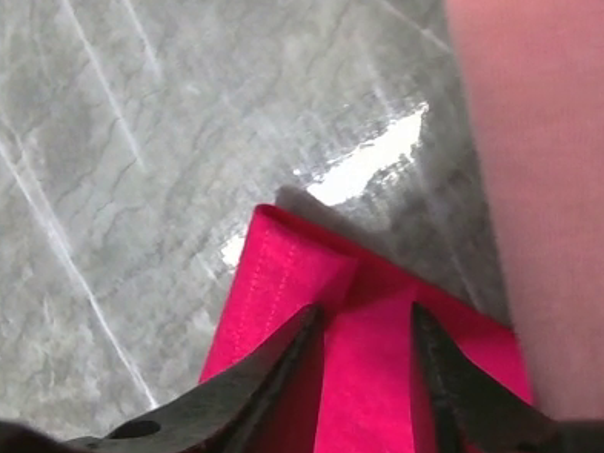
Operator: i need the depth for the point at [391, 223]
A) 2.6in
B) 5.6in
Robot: B
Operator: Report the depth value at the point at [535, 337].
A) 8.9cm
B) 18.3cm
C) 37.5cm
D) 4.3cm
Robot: A
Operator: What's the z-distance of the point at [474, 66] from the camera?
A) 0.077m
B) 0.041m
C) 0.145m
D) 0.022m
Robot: A
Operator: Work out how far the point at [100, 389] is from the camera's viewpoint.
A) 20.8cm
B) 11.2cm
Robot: A
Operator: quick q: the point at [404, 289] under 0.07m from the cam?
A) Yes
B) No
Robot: B
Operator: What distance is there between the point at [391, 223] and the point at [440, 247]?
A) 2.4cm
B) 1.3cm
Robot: B
